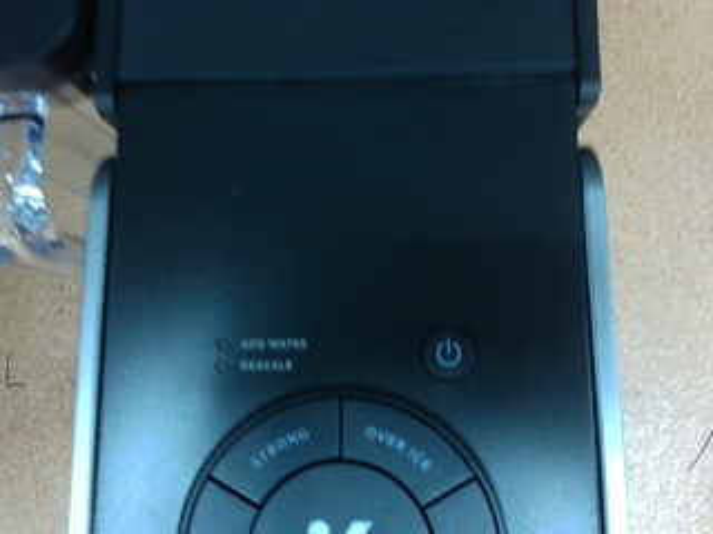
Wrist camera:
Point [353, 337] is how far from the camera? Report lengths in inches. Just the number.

5.9

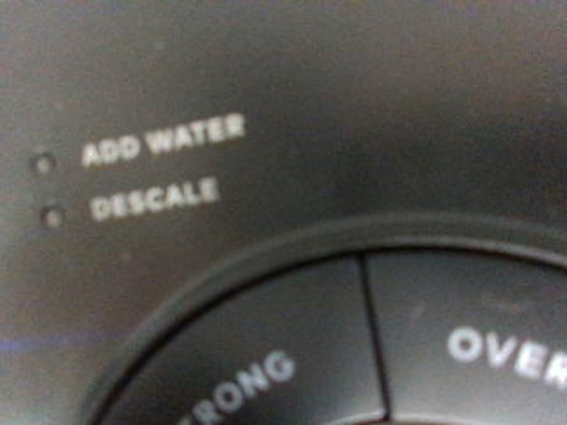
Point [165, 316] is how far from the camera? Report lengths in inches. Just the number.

1.8

